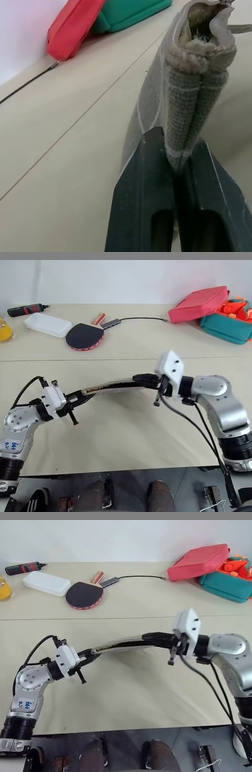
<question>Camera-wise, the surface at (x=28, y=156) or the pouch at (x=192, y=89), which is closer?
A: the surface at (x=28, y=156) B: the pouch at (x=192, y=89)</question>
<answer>B</answer>
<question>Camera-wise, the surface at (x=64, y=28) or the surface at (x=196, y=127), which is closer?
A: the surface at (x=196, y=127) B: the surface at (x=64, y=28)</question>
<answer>A</answer>
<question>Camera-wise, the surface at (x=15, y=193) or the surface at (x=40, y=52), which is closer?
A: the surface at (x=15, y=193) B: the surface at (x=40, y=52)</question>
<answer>A</answer>
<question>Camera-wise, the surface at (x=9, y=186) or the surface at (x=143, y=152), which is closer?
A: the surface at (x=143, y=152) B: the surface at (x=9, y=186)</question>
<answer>A</answer>
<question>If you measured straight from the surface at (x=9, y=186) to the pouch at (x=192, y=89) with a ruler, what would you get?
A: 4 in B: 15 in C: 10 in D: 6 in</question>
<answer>C</answer>
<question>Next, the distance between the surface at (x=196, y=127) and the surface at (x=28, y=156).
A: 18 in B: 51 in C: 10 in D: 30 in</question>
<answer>C</answer>
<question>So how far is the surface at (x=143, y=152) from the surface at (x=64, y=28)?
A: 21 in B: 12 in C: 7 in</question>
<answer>A</answer>
